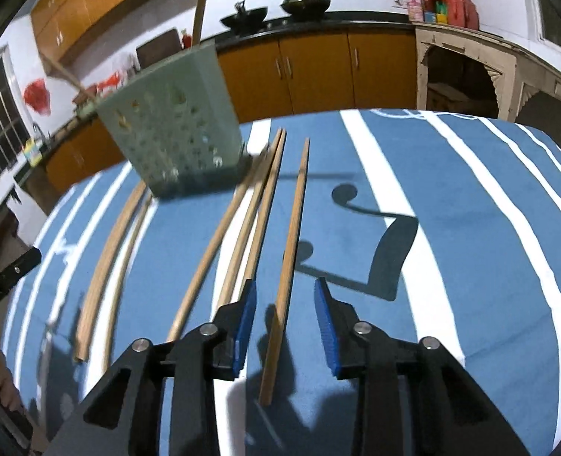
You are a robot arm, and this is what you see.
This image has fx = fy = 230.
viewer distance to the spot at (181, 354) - 64 mm
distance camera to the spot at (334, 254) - 161 mm
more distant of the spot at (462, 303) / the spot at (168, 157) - the spot at (168, 157)
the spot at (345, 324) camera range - 83 mm
